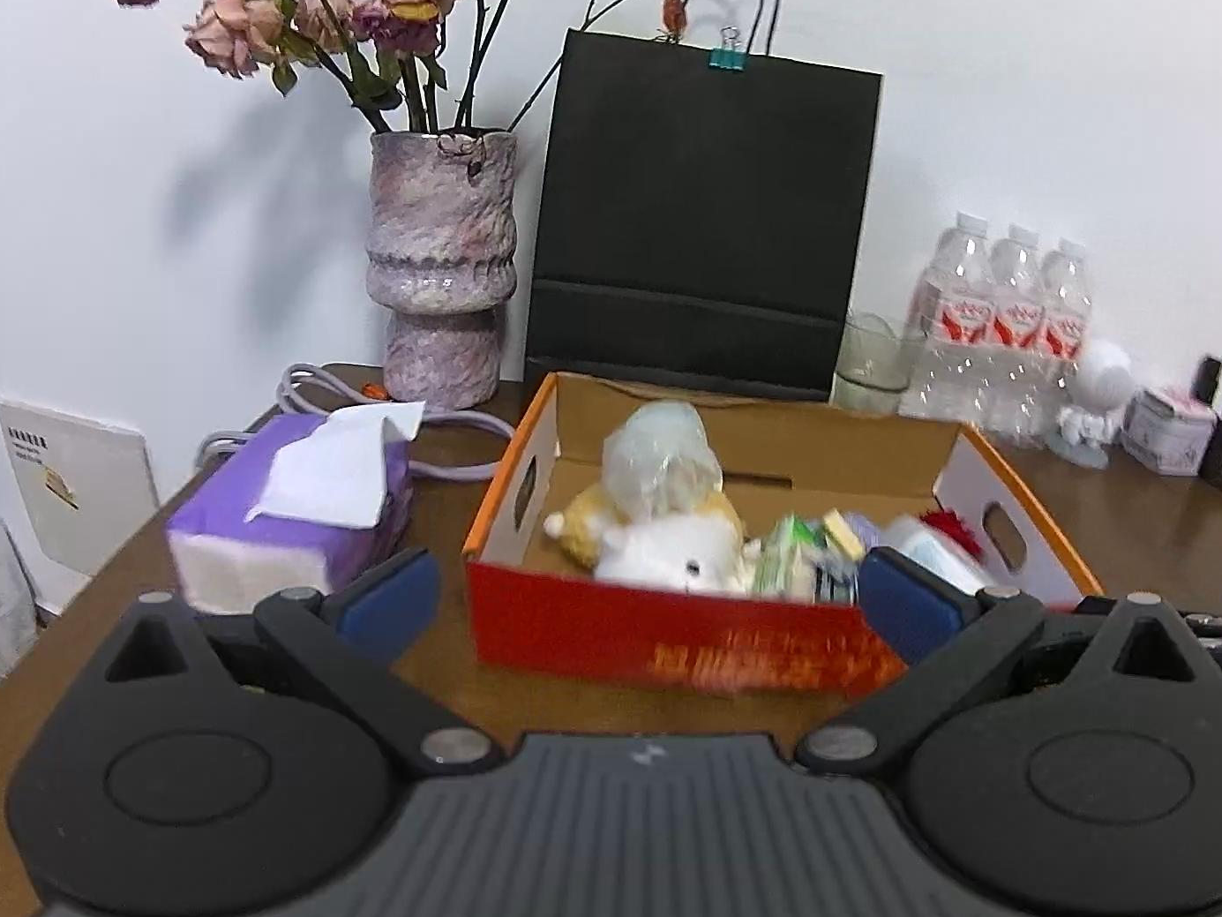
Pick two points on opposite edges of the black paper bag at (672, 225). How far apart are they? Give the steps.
Physical size ≈ 24.7 cm
Edge pixels: (538, 207), (858, 250)
Apparent size = √((858 − 538)² + (250 − 207)²) = 323 px
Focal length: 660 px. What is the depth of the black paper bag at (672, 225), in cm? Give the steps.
Distance from the camera = focal length × physical size ÷ apparent size = 660 × 24.7 ÷ 323 = 50.5 cm
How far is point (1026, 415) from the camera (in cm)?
61.8
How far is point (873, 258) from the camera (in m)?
0.604
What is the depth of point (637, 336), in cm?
52.1
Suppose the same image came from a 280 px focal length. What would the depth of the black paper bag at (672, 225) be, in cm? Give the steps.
Distance from the camera = focal length × physical size ÷ apparent size = 280 × 24.7 ÷ 323 = 21.4 cm
